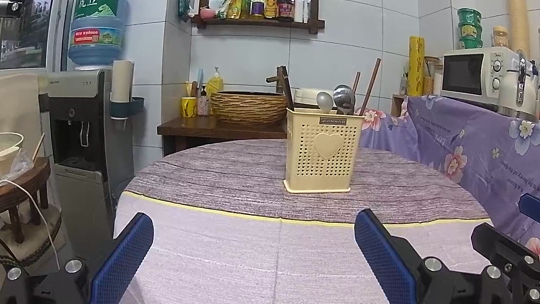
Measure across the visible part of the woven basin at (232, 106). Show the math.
Physical size ~ 13.9 cm
Edges: (247, 124), (248, 91)
Size in the image = sqrt((248 - 247)**2 + (124 - 91)**2) = 33 px
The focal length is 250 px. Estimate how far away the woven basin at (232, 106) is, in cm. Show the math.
Distance = focal length * physical size / size in the image = 250 * 13.9 / 33 = 105.3 cm
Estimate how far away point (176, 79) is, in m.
1.267
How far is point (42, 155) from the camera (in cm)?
82.2
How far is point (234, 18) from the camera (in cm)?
128.9
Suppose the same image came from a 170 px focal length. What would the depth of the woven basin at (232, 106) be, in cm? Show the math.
Distance = focal length * physical size / size in the image = 170 * 13.9 / 33 = 71.6 cm
